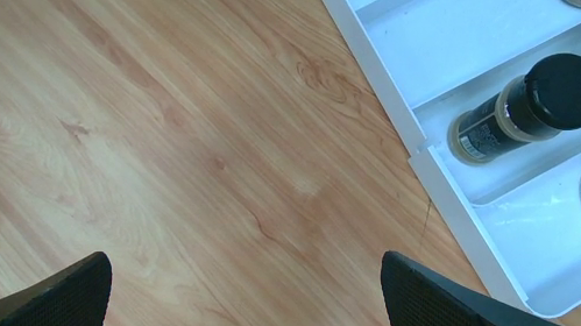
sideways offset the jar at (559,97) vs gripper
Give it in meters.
0.16 meters right
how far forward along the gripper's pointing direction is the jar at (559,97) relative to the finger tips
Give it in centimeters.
about 11 centimeters
